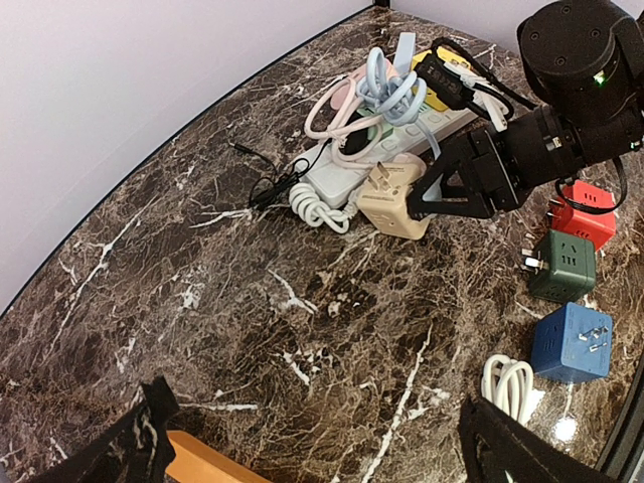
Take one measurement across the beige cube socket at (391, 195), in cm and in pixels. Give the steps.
Real size ~ 7.4 cm
Opposite edges: (388, 163), (395, 235)
Size in pixels = sqrt((395 - 388)**2 + (235 - 163)**2) = 72 px
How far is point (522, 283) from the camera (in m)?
0.323
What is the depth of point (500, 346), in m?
0.296
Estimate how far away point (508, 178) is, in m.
0.217
